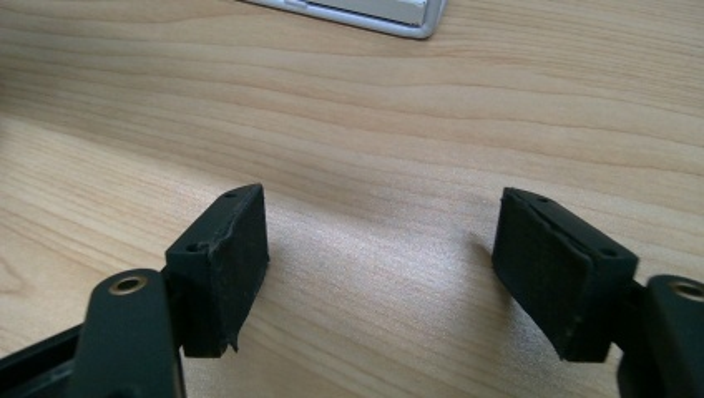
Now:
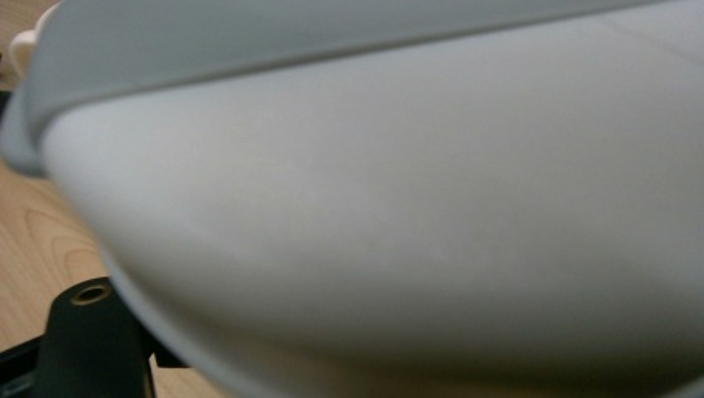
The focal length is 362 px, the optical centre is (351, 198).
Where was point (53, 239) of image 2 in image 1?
out of view
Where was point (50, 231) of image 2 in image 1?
out of view
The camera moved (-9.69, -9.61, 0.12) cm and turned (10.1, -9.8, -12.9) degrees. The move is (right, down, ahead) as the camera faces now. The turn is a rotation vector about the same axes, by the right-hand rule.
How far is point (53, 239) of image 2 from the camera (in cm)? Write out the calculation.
Match in image 1: out of view, so can't triangulate
Depth by eye ≈ 19.2 cm
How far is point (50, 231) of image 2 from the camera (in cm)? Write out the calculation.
Match in image 1: out of view, so can't triangulate
Depth by eye ≈ 19.5 cm
